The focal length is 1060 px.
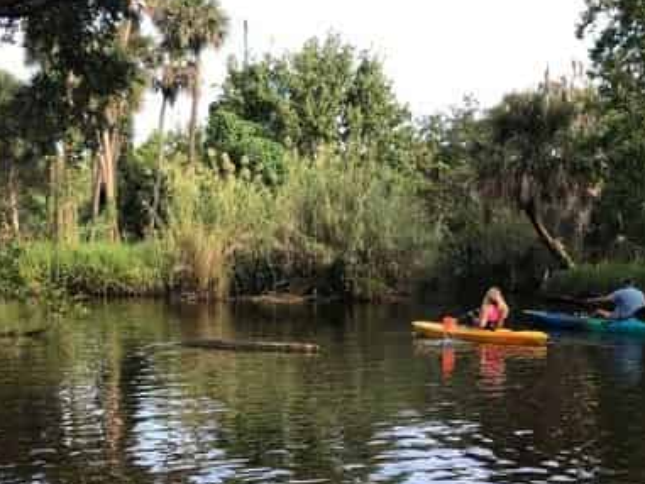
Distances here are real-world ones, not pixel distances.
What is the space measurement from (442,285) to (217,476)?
33214 millimetres

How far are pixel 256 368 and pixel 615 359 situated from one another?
6595 mm

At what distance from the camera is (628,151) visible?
118ft

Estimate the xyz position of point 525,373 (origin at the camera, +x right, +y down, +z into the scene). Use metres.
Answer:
(3.38, 2.18, 17.53)

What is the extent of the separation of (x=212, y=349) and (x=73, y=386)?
495 cm

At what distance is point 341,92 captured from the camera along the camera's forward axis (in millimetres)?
53259

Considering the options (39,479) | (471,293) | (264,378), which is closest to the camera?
(39,479)

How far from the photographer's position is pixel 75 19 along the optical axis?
52.3 feet

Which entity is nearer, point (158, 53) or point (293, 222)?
point (293, 222)

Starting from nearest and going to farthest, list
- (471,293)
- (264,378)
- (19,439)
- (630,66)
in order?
(19,439), (264,378), (630,66), (471,293)

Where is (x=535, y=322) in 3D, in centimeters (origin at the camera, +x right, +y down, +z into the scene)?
(550, 207, 2719)

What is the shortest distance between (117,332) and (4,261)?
4909 millimetres

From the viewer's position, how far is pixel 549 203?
3943 cm

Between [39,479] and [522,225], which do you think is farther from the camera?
[522,225]

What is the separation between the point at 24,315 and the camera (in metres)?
29.1

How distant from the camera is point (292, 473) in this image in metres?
10.2

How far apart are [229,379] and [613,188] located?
77.2 feet

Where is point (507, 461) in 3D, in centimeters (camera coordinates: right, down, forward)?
(185, 220, 1057)

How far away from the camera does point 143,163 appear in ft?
171

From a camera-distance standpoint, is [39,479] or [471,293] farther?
[471,293]

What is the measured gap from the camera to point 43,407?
14.3 metres

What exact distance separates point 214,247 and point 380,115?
19.3 metres

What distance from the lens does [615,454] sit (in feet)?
35.4
